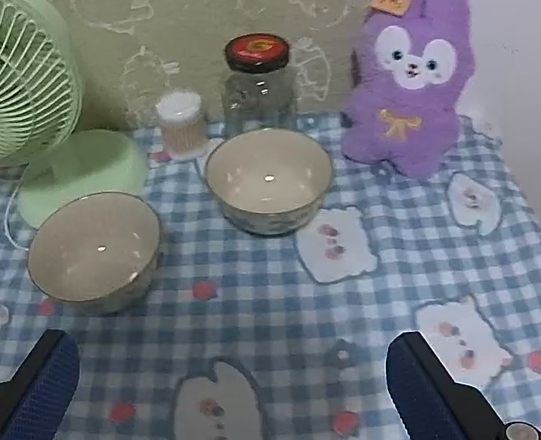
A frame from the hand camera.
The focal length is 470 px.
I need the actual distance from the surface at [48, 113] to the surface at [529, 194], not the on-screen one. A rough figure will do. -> 0.78 meters.
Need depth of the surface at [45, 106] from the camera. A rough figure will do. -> 0.35 meters.
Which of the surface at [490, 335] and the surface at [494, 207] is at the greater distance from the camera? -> The surface at [494, 207].
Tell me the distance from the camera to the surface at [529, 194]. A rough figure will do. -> 0.76 meters.
